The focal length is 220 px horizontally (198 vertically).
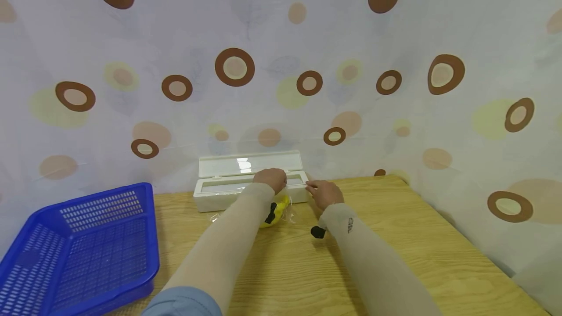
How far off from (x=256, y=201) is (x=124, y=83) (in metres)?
0.453

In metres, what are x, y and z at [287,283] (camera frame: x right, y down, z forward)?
(0.025, 0.293, 0.461)

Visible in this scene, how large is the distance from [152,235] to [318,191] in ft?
1.314

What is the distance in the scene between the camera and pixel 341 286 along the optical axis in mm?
453

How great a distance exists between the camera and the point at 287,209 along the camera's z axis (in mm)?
613

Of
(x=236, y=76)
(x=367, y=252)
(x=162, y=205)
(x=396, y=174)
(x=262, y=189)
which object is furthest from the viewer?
(x=396, y=174)

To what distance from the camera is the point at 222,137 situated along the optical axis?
67.4 centimetres

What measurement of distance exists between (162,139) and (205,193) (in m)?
0.217

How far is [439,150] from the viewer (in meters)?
0.605

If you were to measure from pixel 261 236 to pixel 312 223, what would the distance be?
146 millimetres

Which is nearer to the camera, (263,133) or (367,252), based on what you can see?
(367,252)

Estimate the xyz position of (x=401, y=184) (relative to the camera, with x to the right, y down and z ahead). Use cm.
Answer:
(43.2, 9.8, 74.9)

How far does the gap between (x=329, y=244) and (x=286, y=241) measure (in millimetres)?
107

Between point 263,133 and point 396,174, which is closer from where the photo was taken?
point 263,133

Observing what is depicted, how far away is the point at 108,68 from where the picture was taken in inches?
19.86

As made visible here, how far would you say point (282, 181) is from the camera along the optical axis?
566mm

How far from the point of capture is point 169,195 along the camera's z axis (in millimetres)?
726

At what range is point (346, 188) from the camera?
734 mm

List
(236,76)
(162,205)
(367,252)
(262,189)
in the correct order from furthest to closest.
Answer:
1. (162,205)
2. (236,76)
3. (262,189)
4. (367,252)

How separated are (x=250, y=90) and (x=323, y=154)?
1.110ft

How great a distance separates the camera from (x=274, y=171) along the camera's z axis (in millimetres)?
578

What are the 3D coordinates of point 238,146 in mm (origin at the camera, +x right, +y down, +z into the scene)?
(-122, -45, 702)

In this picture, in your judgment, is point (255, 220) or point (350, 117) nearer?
point (255, 220)
